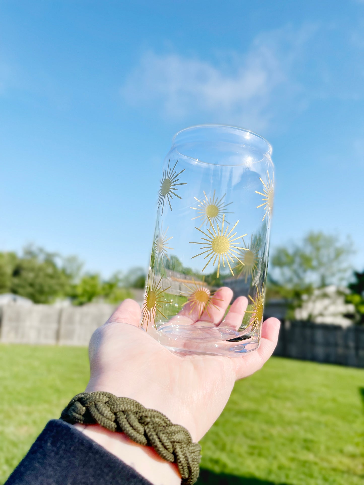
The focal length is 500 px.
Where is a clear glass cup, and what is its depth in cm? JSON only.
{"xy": [211, 241], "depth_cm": 29.2}
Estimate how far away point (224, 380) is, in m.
0.284
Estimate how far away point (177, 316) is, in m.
0.299
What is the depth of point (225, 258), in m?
0.292
